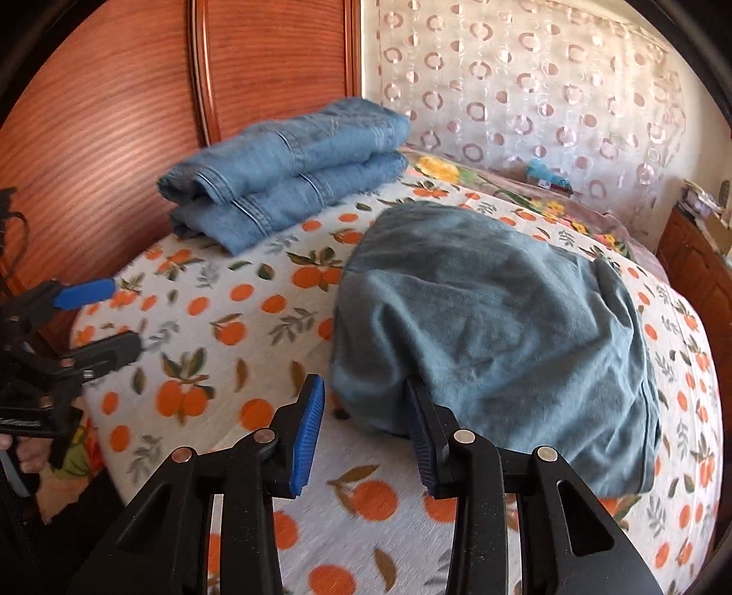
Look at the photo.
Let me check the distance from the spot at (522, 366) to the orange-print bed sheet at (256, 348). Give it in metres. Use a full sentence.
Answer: Measured in 3D, the distance from the spot at (522, 366) to the orange-print bed sheet at (256, 348) is 0.168 metres.
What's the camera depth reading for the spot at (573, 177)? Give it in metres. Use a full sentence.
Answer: The estimated depth of the spot at (573, 177) from the camera is 1.378 metres.
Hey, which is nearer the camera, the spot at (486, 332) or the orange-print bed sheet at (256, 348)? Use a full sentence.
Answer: When the spot at (486, 332) and the orange-print bed sheet at (256, 348) are compared by distance to the camera, the closer is the spot at (486, 332).
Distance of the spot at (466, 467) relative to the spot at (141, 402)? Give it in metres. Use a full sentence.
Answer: In the real scene, the spot at (141, 402) and the spot at (466, 467) are separated by 0.203 metres, point to point.
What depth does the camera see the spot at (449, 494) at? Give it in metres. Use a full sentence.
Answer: The scene depth at the spot at (449, 494) is 0.067 metres.
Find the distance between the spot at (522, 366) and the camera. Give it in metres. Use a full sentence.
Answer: The distance between the lens and the spot at (522, 366) is 0.138 metres.
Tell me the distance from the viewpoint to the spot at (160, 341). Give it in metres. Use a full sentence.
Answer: The distance from the camera to the spot at (160, 341) is 0.195 metres.
